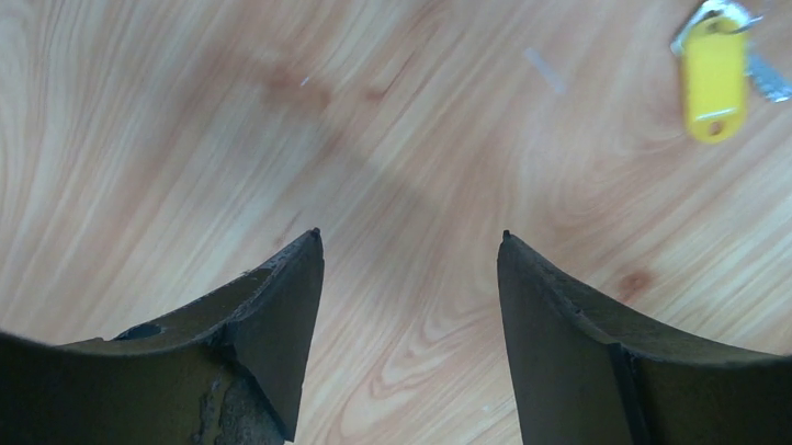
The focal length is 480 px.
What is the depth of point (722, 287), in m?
0.212
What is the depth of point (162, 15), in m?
0.175
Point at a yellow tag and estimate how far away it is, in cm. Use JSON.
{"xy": [714, 47], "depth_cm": 17.4}
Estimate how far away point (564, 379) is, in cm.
8.4
